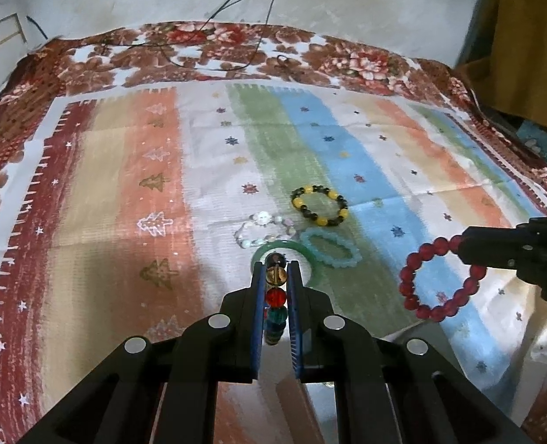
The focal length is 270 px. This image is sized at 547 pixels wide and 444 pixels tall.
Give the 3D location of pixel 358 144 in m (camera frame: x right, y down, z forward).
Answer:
(0.175, -0.158, 0.516)

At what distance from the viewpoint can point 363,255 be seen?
1.100ft

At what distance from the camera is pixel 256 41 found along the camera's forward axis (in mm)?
789

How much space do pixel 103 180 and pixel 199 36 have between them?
71.1 cm

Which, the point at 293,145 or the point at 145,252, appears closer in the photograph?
the point at 145,252

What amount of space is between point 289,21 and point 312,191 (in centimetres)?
86.8

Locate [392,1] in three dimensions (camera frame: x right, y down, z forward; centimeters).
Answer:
(53.3, -96.9, 80.8)

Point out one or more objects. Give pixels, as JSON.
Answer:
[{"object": "red bead bracelet", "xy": [438, 280]}]

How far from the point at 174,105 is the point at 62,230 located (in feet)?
1.12

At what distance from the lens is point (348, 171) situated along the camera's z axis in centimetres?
44.8

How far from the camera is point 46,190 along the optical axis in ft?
0.96

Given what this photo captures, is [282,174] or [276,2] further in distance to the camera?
[276,2]

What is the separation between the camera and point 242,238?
1.038 feet

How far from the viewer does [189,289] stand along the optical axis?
26.1 centimetres

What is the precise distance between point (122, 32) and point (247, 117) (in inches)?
27.09

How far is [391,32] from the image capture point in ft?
3.07

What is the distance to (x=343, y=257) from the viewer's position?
32.7cm

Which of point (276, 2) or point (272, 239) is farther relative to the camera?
point (276, 2)
